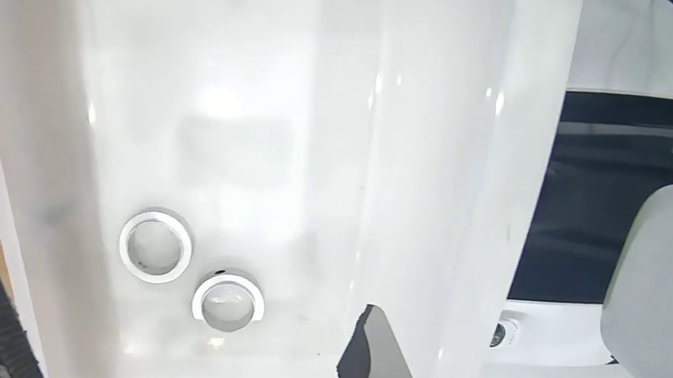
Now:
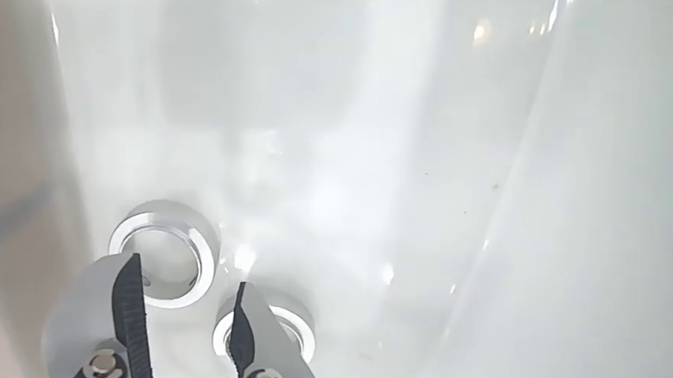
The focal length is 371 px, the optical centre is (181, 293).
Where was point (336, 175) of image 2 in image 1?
[265, 185]
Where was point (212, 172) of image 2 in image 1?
[188, 186]
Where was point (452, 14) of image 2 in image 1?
[318, 91]
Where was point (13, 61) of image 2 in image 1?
[69, 117]
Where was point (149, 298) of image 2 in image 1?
[145, 275]
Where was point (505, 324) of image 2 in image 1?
[389, 281]
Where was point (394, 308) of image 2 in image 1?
[315, 275]
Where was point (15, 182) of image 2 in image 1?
[66, 188]
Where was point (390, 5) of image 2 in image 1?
[284, 88]
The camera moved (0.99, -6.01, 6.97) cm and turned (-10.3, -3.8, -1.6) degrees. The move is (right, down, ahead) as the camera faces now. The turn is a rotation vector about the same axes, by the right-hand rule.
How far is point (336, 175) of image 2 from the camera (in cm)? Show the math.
Match in image 1: (265, 185)
Lens distortion: small
Without the rotation = (265, 185) rotated by (10.3, 3.8, 1.6) degrees = (303, 108)
Parallax in y = 108 - 175 = -67 px
Pixels from centre = 108 - 293 = -185 px
Depth = (focal length * move down - pixels from centre * move ahead) / parallax = (371 * (-6.01) - (-185) * 6.97) / (-67) = (-2229.71 - (-1289.45)) / (-67) = -940.26 / (-67) = 14.0 cm
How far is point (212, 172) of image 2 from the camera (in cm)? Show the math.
Match in image 1: (188, 186)
Lens distortion: small
Without the rotation = (188, 186) rotated by (10.3, 3.8, 1.6) degrees = (218, 109)
Parallax in y = 109 - 172 = -63 px
Pixels from centre = 109 - 293 = -184 px
Depth = (focal length * move down - pixels from centre * move ahead) / parallax = (371 * (-6.01) - (-184) * 6.97) / (-63) = (-2229.71 - (-1282.48)) / (-63) = -947.23 / (-63) = 15.0 cm
